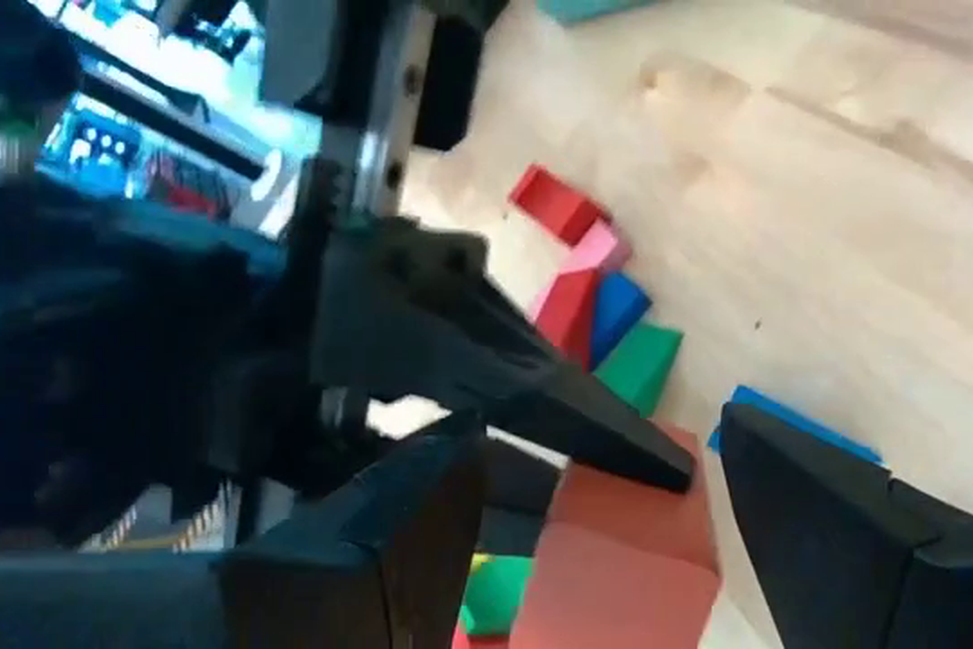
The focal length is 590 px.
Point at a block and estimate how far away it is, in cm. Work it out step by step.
Location: (627, 559)
Edge pixels: (539, 537), (710, 537)
Apparent span = 710 - 539 = 171 px
Physical span ≈ 3.0 cm
Distance = focal length · physical span / apparent span = 590 · 3.0 / 171 = 10.4 cm
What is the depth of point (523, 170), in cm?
42.2
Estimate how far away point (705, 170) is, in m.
0.320
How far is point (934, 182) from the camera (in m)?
0.242
